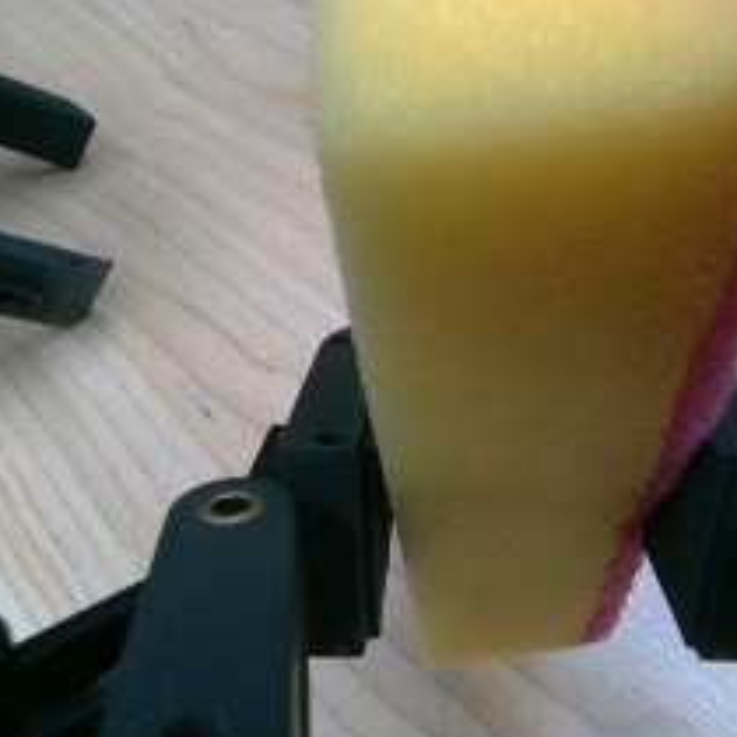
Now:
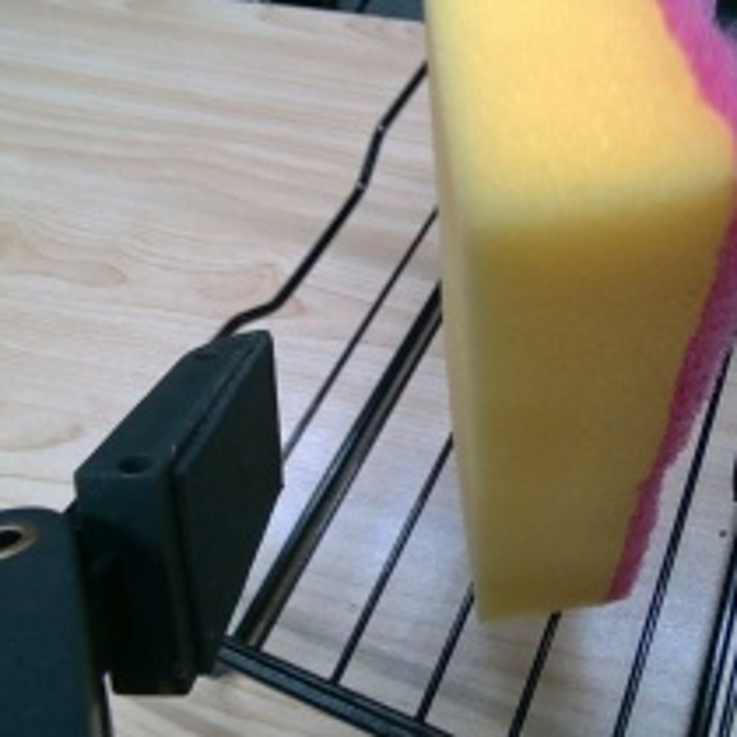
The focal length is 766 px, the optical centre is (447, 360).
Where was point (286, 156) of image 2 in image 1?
out of view
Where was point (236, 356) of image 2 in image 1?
on the gripper
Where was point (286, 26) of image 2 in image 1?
out of view
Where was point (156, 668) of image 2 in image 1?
on the gripper
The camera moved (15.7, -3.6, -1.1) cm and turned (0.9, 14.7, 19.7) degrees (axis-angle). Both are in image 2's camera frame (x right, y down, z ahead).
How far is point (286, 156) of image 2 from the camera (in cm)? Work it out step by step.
In image 1: out of view, so can't triangulate
Depth ≈ 29.9 cm
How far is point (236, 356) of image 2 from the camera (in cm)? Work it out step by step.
In image 1: it moves with the camera, so can't triangulate
Depth ≈ 9.5 cm
